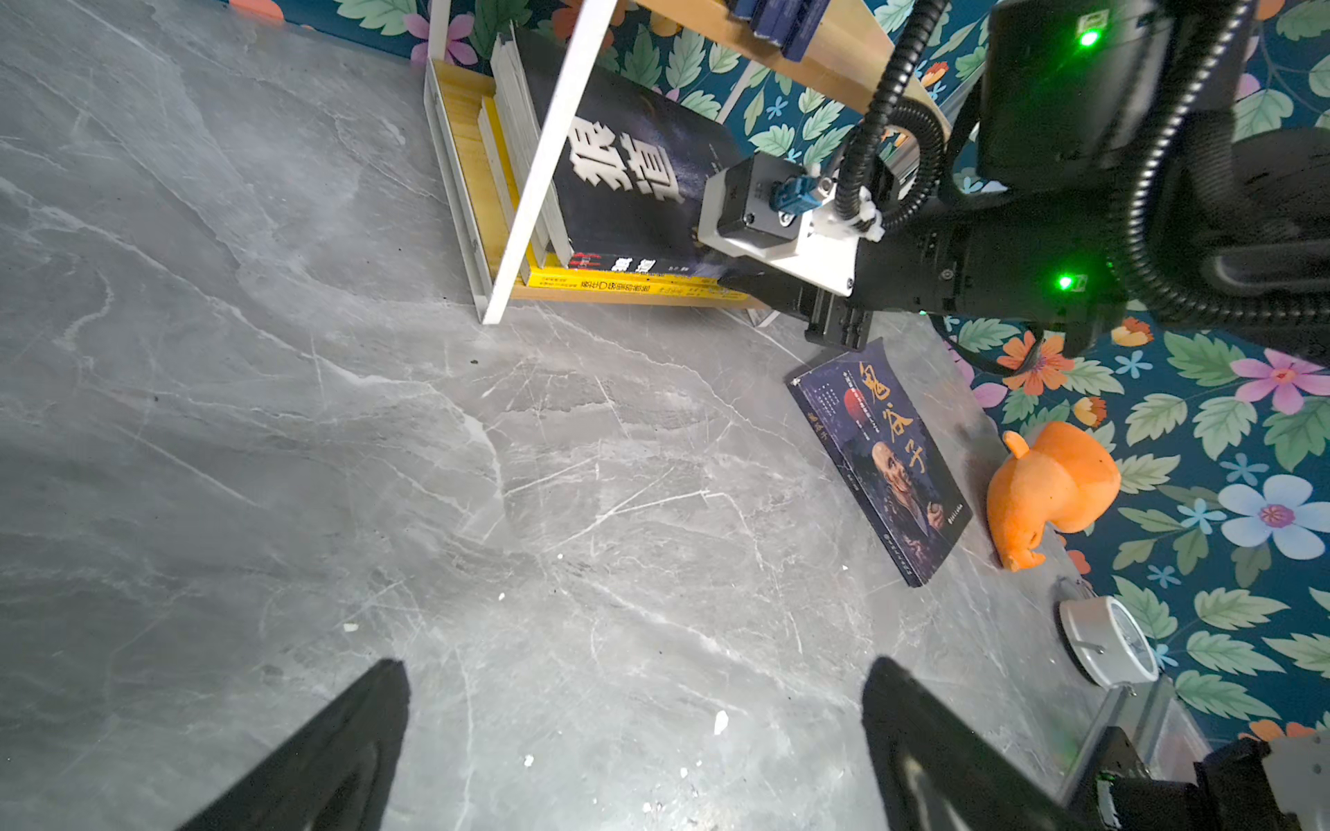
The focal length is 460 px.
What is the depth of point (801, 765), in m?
0.299
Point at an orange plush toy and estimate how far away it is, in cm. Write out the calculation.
Position in the image: (1060, 480)
Endpoints: (1012, 453), (1075, 532)
Size in pixels = sqrt((1075 - 1012)^2 + (532 - 453)^2) = 101 px
Actual size: about 11.5 cm
Depth = focal length * actual size / size in pixels = 460 * 11.5 / 101 = 52.4 cm
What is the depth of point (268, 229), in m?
0.273
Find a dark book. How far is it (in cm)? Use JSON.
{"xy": [861, 413], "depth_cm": 48.1}
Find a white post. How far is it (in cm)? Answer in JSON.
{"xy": [584, 32], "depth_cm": 17.3}
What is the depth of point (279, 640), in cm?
20.1
